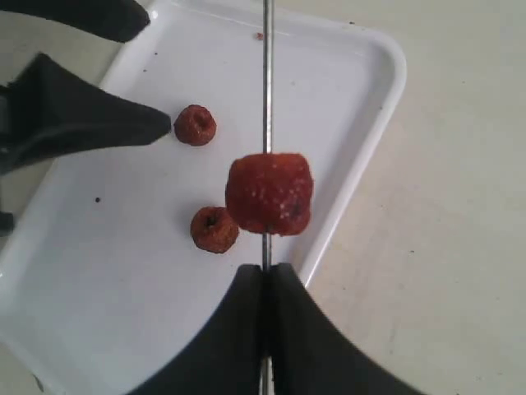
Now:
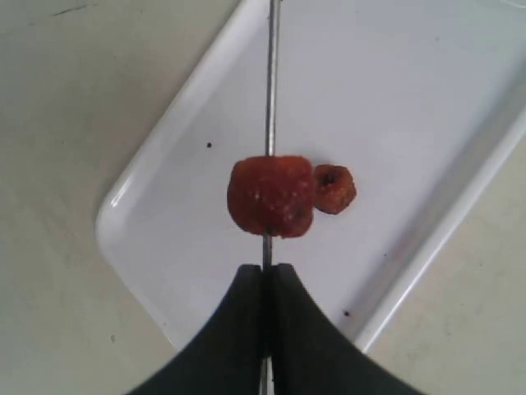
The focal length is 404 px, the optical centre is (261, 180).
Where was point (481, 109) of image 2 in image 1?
[335, 141]
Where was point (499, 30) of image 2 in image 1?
[342, 72]
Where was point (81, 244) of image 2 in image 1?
out of view
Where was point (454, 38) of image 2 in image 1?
[307, 81]
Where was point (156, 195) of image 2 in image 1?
[47, 258]
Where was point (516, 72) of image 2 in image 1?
[359, 107]
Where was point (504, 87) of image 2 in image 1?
[350, 121]
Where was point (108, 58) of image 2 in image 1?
out of view
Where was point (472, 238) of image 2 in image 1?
[340, 257]
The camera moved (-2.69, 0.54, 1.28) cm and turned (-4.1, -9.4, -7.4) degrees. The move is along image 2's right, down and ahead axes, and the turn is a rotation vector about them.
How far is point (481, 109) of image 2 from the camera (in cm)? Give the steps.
Same point in image 1: (335, 141)
Lens distortion: small
With the camera's turn undone = (335, 141) rotated by (4.1, 9.4, 7.4) degrees = (414, 124)
Shift in x = 414 - 481 = -67 px
Pixels from centre = 414 - 261 = 153 px
Depth = (focal length · move right - pixels from centre · move ahead) / shift = (404 · (-2.69) - 153 · 1.28) / (-67) = (-1086.76 - 195.84) / (-67) = -1282.6 / (-67) = 19.1 cm
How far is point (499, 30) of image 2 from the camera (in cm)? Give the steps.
Same point in image 1: (342, 72)
Lens distortion: small
With the camera's turn undone = (342, 72) rotated by (4.1, 9.4, 7.4) degrees = (433, 51)
Shift in x = 433 - 499 = -66 px
Pixels from centre = 433 - 261 = 172 px
Depth = (focal length · move right - pixels from centre · move ahead) / shift = (404 · (-2.69) - 172 · 1.28) / (-66) = (-1086.76 - 220.16) / (-66) = -1306.92 / (-66) = 19.8 cm
